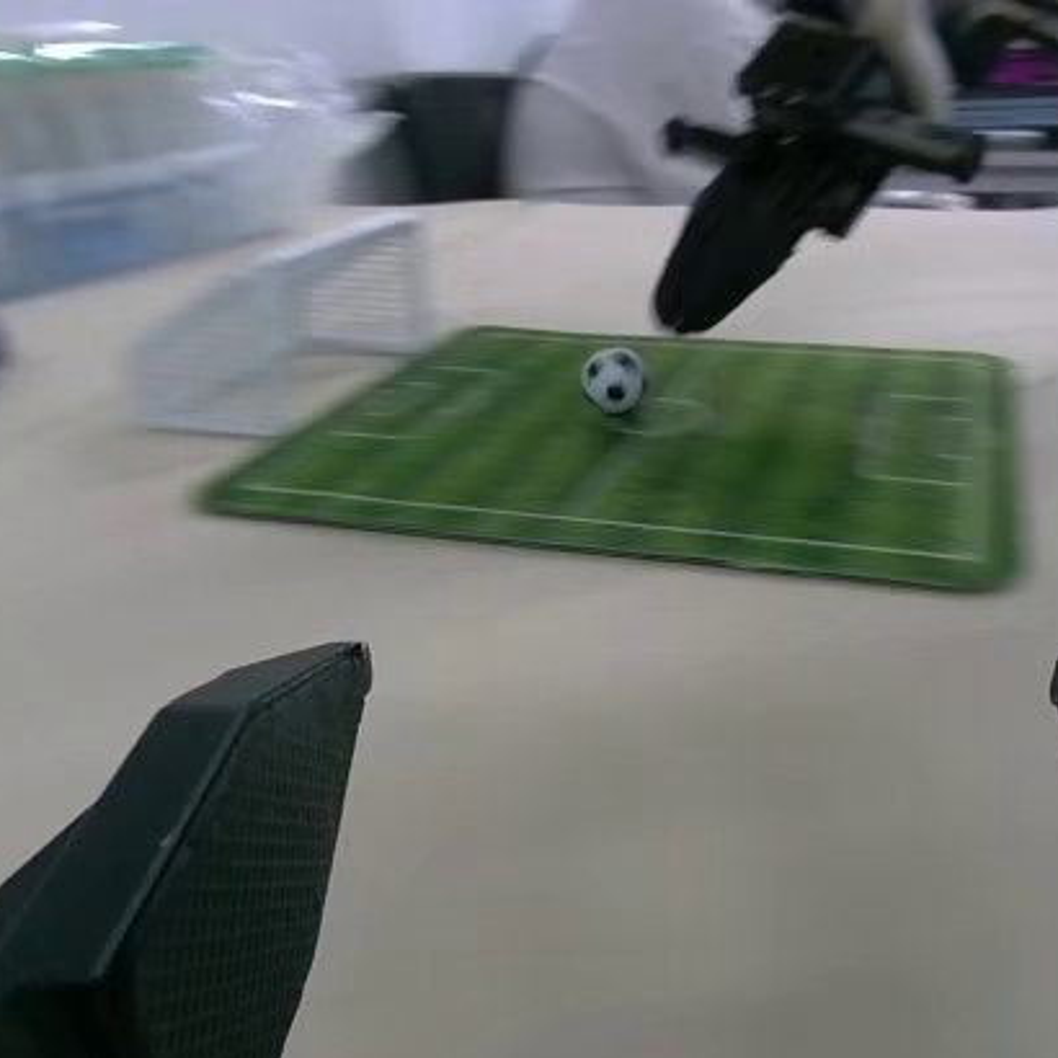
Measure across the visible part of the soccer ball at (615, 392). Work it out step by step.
True size ≈ 2.2 cm
Edges: (615, 349), (615, 416)
Apparent size = 416 − 349 = 67 px
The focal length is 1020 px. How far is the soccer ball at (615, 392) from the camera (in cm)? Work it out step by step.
Depth = focal length × true size ÷ apparent size = 1020 × 2.2 ÷ 67 = 33.5 cm
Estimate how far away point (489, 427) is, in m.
0.343
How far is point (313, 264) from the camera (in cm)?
34.4
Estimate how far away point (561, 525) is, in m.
0.278
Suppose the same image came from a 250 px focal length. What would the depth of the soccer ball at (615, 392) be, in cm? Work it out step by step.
Depth = focal length × true size ÷ apparent size = 250 × 2.2 ÷ 67 = 8.2 cm
